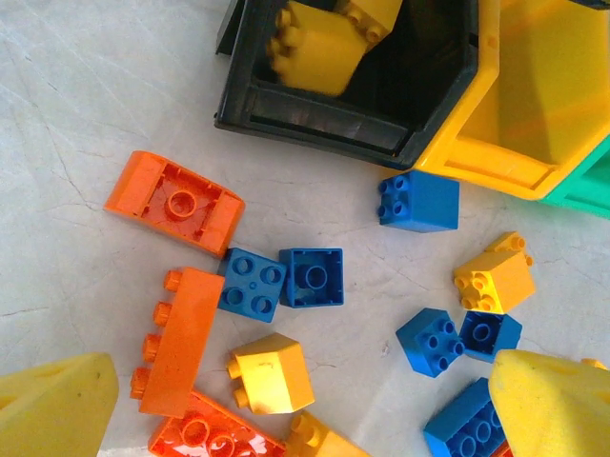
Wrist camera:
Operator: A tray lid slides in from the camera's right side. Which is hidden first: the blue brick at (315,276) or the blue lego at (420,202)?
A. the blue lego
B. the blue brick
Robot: A
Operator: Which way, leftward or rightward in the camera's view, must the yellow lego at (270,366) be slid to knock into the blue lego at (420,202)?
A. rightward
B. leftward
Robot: A
